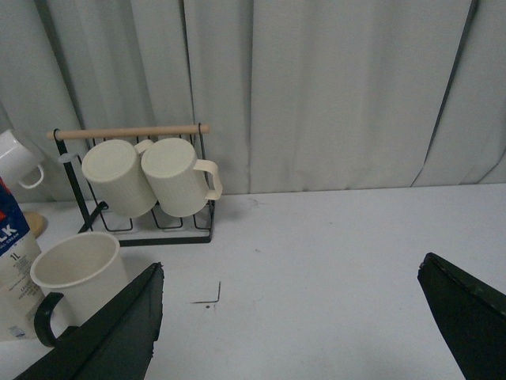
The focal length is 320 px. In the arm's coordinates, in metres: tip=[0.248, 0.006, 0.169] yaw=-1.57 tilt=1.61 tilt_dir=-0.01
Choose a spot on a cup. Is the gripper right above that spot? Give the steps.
Cup: pixel (172, 168)
Spot straight below the gripper: below the picture
Error right in the picture ~ -0.119 m
Error up in the picture ~ 0.311 m
Picture right, in the arm's axes = (cos(yaw), sin(yaw)) = (cos(-1.57), sin(-1.57)) = (0.001, -1.000)
Picture up, in the arm's axes = (-sin(yaw), cos(yaw)) = (1.000, 0.001)
Move = error right * picture right + error up * picture up = -0.119 * (0.001, -1.000) + 0.311 * (1.000, 0.001) = (0.311, 0.119) m
New position = tip + move = (0.248, 0.006) + (0.311, 0.119) = (0.559, 0.125) m
Distance to move = sqrt(0.311**2 + 0.119**2) = 0.333 m
Lined up (within 0.02 m)? 0.333 >= 0.02, so no
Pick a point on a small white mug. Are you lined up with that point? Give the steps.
Small white mug: pixel (83, 268)
Spot straight below the gripper: below the picture
Error right in the picture ~ -0.243 m
Error up in the picture ~ 0.247 m
Picture right, in the arm's axes = (cos(yaw), sin(yaw)) = (cos(-1.57), sin(-1.57)) = (0.001, -1.000)
Picture up, in the arm's axes = (-sin(yaw), cos(yaw)) = (1.000, 0.001)
Move = error right * picture right + error up * picture up = -0.243 * (0.001, -1.000) + 0.247 * (1.000, 0.001) = (0.247, 0.243) m
New position = tip + move = (0.248, 0.006) + (0.247, 0.243) = (0.495, 0.249) m
Distance to move = sqrt(0.247**2 + 0.243**2) = 0.346 m
Lined up (within 0.02 m)? 0.346 >= 0.02, so no
